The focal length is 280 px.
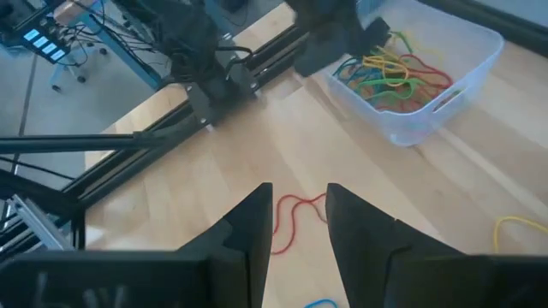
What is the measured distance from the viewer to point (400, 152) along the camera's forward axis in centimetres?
34.7

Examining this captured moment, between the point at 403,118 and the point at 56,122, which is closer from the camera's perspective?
the point at 403,118

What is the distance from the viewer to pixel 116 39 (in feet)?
4.886

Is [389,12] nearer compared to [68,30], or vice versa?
[389,12]

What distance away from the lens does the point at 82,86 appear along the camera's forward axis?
108.99 inches

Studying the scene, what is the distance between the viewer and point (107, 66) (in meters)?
2.777

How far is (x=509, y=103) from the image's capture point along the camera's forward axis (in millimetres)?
324

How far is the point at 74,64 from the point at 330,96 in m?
3.535

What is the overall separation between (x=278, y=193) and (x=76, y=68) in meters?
3.534

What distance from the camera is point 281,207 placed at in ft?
1.225

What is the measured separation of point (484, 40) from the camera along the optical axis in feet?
1.028

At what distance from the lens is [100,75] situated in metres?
2.738

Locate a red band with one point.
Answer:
(293,218)

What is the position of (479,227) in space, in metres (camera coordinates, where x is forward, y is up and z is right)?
(0.278, -0.075, 0.208)

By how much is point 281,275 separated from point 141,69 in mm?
1622

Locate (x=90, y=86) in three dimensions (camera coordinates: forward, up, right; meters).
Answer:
(2.691, 0.641, -1.777)

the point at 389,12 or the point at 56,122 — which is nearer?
the point at 389,12

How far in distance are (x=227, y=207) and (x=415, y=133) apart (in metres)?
0.269
